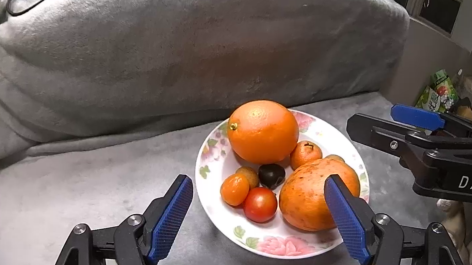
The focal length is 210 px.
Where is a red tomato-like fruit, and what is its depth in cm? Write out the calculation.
Position in the image: (259, 203)
Opposite edges: (245, 197), (275, 212)
Span in pixels = sqrt((275 - 245)**2 + (212 - 197)**2) = 34 px
Actual span ~ 3.0 cm
Depth = focal length * actual span / span in pixels = 210 * 3.0 / 34 = 18.5 cm
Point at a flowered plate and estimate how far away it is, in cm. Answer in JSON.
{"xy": [275, 238], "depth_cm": 15.8}
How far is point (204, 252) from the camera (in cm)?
15.6
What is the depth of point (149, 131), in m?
0.246
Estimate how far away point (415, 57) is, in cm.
41.2
